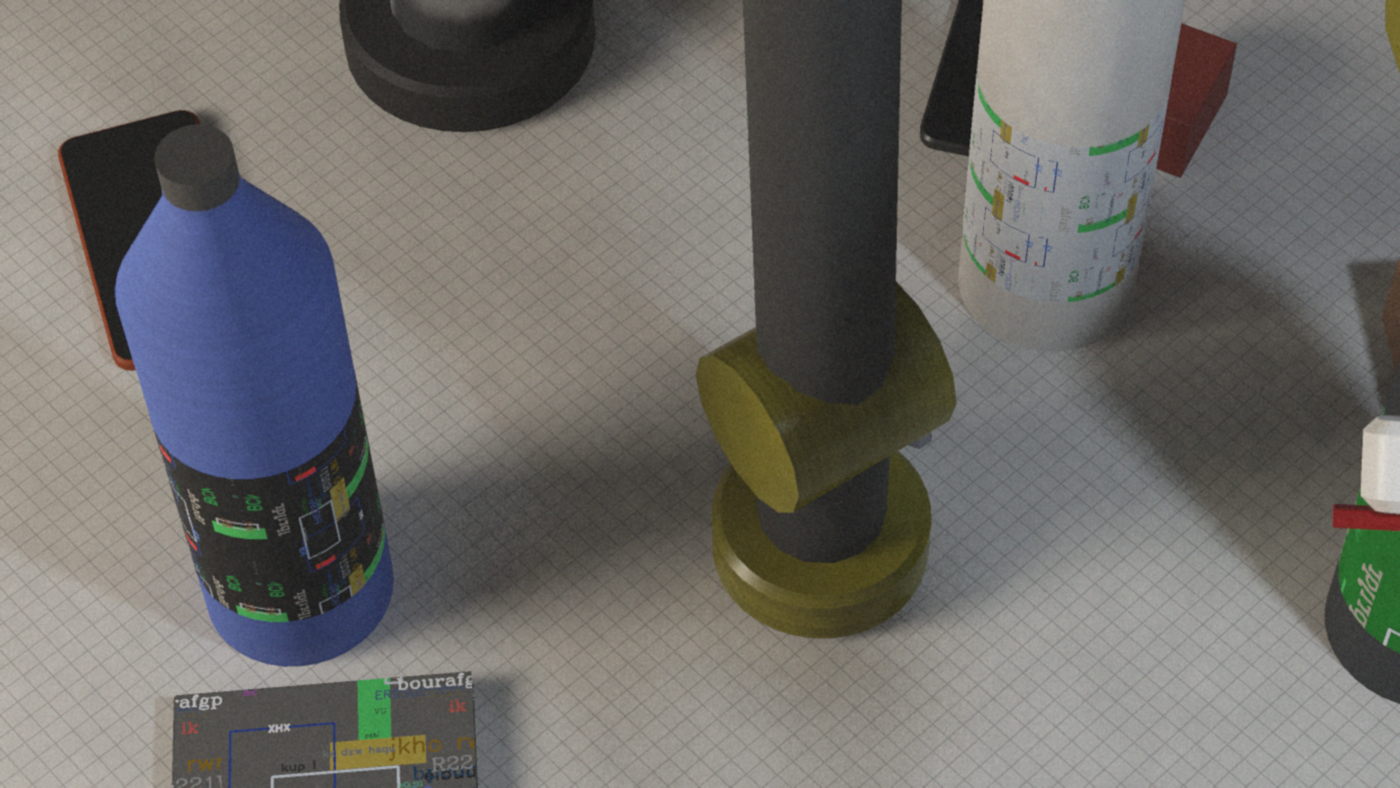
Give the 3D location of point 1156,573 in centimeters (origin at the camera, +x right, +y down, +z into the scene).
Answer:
(21.3, 8.4, 134.6)

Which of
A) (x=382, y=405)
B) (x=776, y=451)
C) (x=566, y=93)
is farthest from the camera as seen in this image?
(x=566, y=93)

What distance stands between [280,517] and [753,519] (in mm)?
226

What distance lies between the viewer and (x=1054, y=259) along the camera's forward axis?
136.2 cm

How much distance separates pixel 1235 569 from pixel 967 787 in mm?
173

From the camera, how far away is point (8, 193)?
1.49 meters

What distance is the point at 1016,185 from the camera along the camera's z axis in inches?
52.37

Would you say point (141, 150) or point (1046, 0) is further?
point (141, 150)

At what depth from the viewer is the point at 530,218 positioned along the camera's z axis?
1.48 m

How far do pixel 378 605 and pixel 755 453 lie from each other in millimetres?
206

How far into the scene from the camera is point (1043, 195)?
1326 millimetres

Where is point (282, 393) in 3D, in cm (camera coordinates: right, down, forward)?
(-16.8, 0.0, 116.0)

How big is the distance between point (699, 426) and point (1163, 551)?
23.0cm

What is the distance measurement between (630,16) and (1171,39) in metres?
0.38

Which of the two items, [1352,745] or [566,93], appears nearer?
[1352,745]

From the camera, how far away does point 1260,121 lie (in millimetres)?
1505

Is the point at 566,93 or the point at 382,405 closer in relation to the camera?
the point at 382,405

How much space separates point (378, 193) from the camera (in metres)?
1.49

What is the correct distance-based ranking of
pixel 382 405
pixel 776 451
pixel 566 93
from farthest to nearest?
pixel 566 93
pixel 382 405
pixel 776 451

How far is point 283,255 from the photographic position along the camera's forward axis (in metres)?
1.13

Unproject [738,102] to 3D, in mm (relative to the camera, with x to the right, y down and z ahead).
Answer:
(20, -153, 1519)

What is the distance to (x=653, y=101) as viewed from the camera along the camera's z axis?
4.987 feet

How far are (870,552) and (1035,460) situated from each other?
0.380ft
